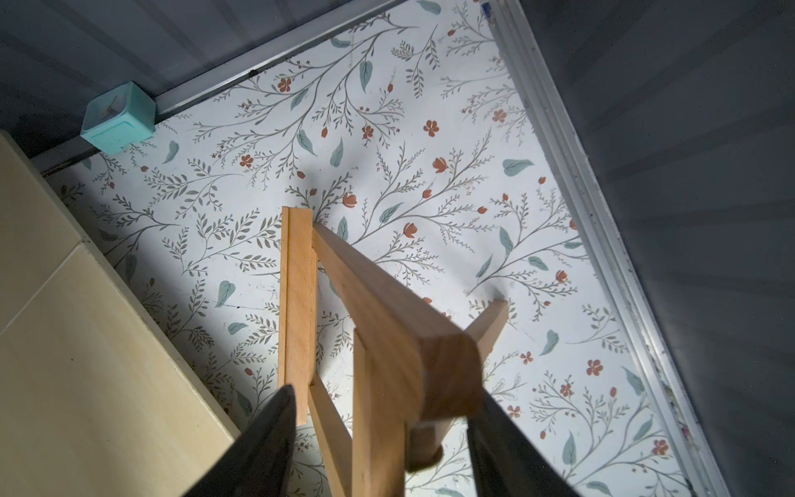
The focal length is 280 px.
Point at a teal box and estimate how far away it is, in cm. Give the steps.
Position in the image: (120, 114)
Edges: (105, 93), (129, 143)
Size in the image = sqrt((129 - 105)^2 + (143 - 93)^2) = 55 px
True size ≈ 6.0 cm
Depth = focal length * true size / size in the image = 280 * 6.0 / 55 = 30.5 cm
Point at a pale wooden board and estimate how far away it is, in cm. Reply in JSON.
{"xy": [109, 427], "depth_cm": 26.6}
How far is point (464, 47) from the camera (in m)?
0.307
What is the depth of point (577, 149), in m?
0.321
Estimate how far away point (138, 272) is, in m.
0.321
